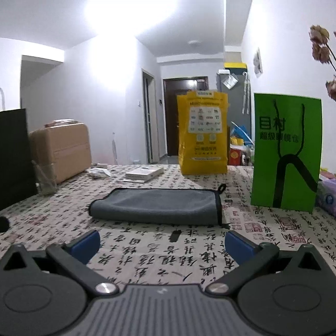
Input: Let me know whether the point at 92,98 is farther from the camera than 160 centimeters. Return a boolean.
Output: True
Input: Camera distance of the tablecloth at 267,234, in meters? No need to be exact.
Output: The tablecloth at 267,234 sits about 0.30 meters away.
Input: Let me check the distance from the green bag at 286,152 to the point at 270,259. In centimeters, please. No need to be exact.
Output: The distance is about 38 centimeters.
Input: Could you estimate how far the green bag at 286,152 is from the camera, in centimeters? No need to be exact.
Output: The camera is 37 centimeters from the green bag at 286,152.
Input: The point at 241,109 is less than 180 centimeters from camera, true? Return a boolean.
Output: False
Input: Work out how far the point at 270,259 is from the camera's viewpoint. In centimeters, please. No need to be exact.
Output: Approximately 7 centimeters.
